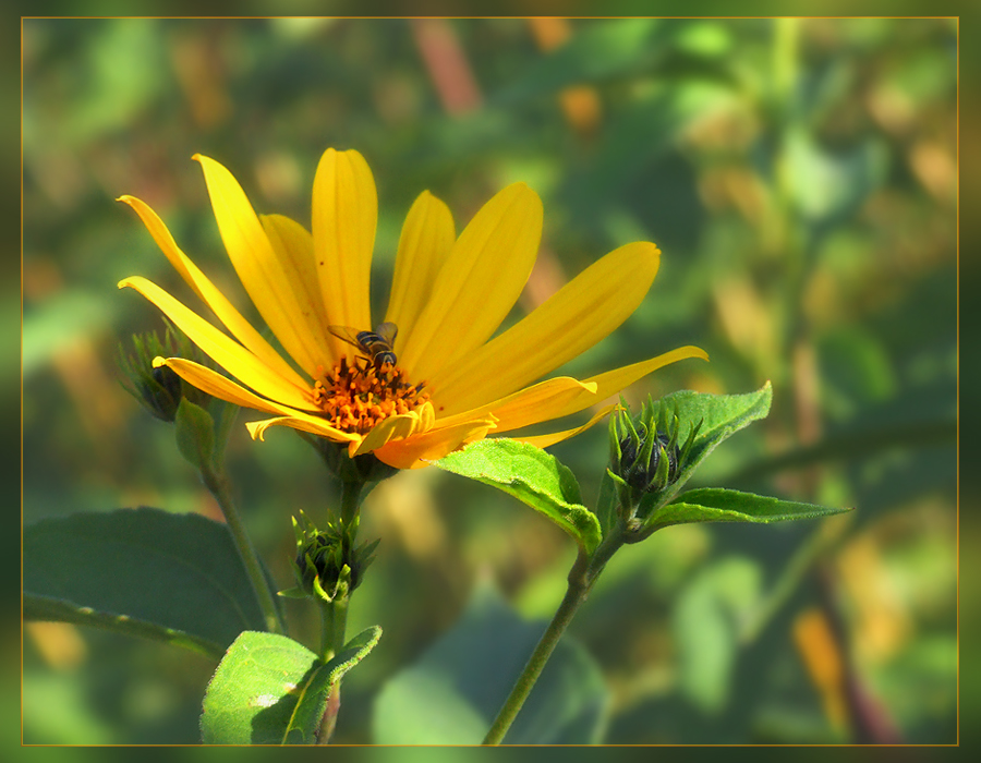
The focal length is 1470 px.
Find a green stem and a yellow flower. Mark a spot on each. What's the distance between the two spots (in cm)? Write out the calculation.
Green stem: at (339, 609), depth ≈ 16.3 cm
Yellow flower: at (420, 305), depth ≈ 19.5 cm
Difference across the image ≈ 3.6 cm
Depth difference = 19.5 - 16.3 = 3.2 cm
Straight-line distance = sqrt(difference across the image^2 + depth difference^2) = sqrt(3.6^2 + 3.2^2) = 4.8 cm
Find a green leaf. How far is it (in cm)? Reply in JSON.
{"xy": [140, 578], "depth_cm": 17.6}
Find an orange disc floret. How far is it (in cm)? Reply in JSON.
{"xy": [365, 395], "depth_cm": 19.7}
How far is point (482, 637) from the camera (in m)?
0.239
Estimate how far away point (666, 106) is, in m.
0.287
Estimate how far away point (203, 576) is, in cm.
17.5
